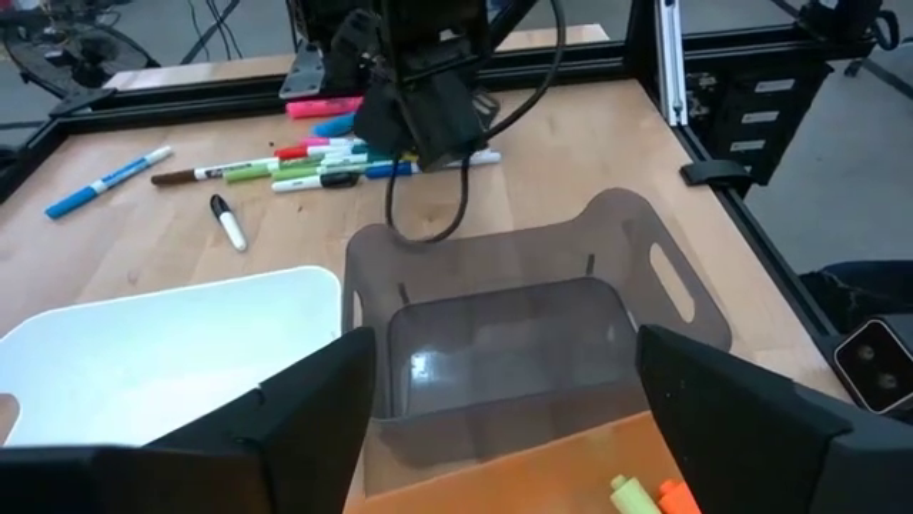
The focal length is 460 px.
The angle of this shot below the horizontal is 47°.
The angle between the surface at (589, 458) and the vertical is 5°.
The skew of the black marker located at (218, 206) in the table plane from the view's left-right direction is 52°.
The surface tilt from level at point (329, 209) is 0°.
